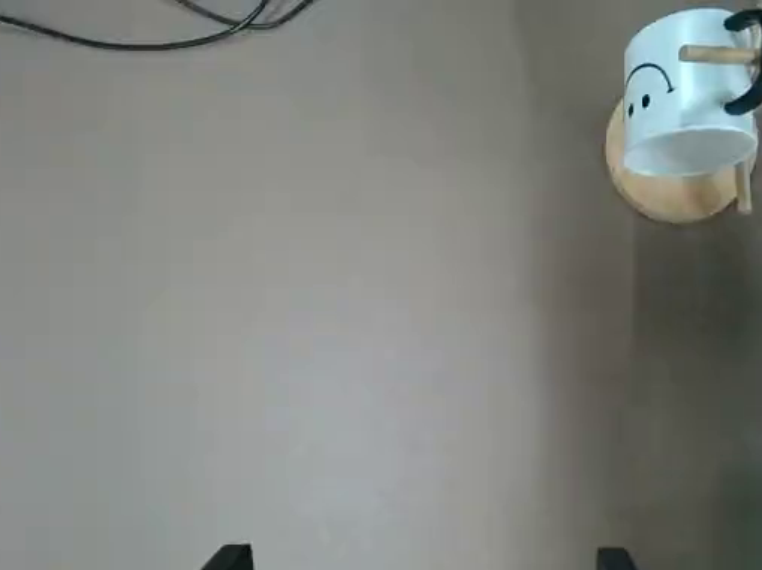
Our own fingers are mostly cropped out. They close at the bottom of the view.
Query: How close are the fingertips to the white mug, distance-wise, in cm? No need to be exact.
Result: 35
